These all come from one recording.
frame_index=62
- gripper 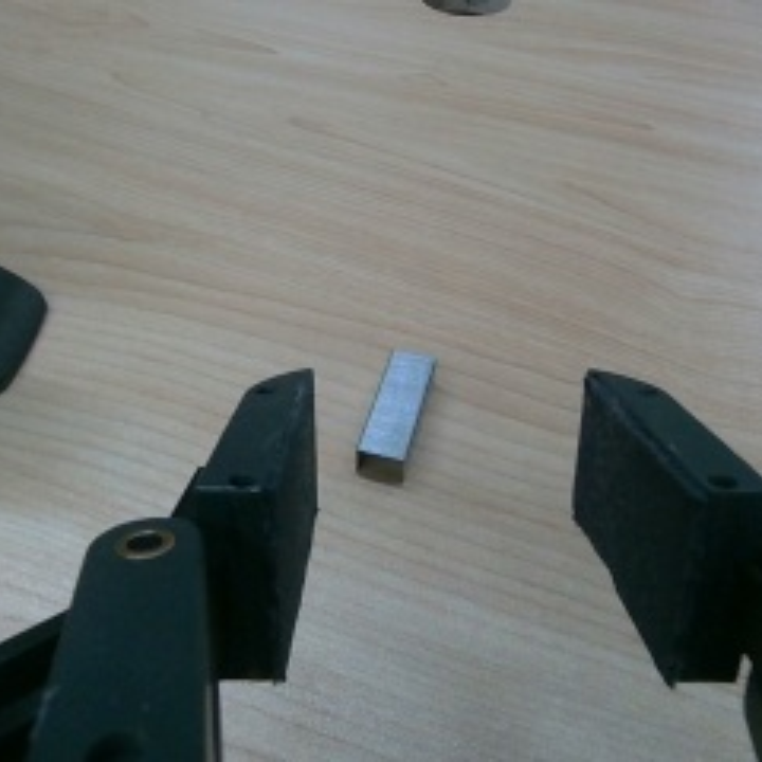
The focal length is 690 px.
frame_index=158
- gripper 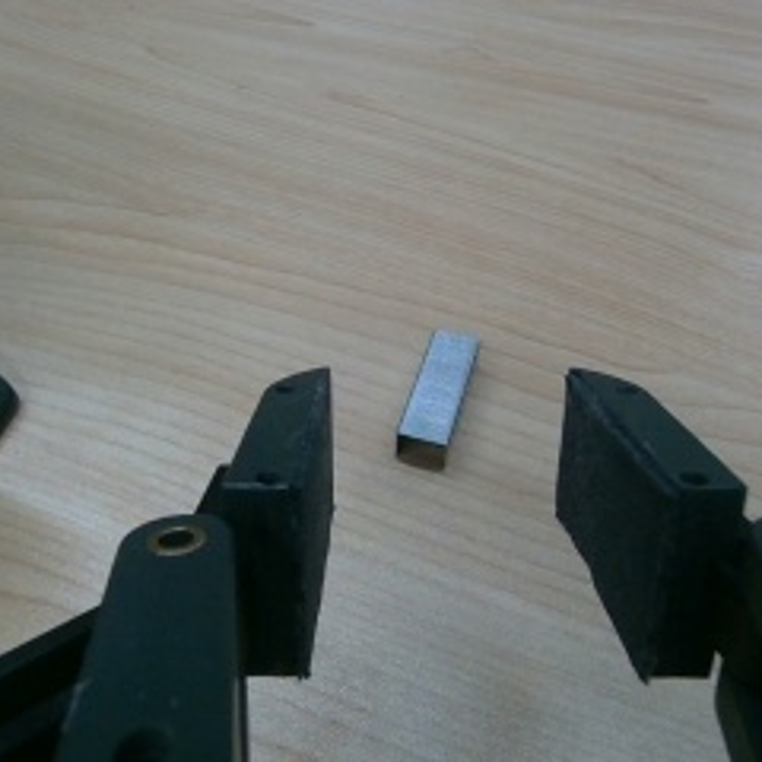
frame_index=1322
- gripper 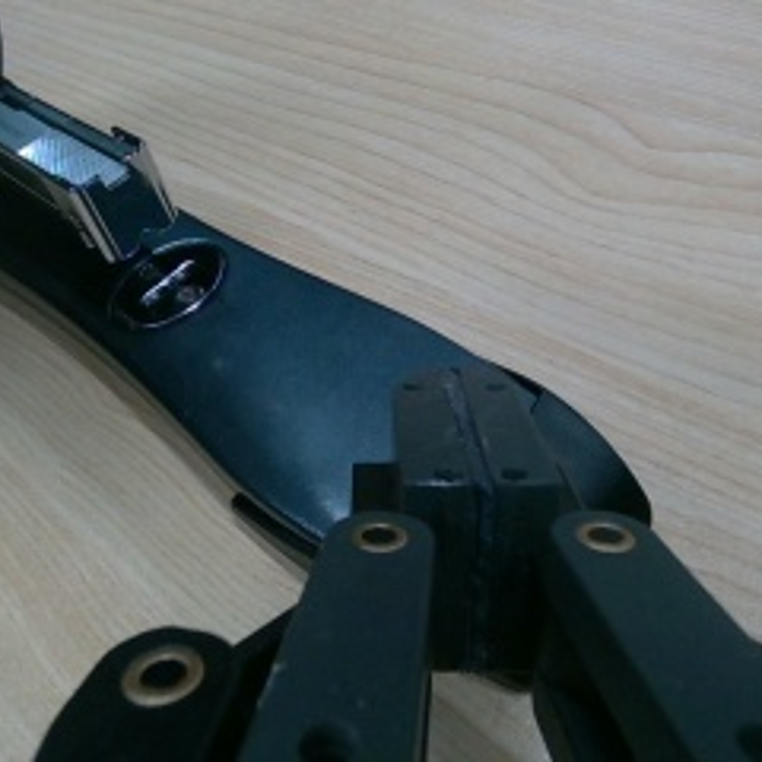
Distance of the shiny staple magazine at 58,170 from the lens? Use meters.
Around 0.136m.
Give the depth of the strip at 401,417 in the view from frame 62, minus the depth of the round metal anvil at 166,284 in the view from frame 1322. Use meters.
0.028m.
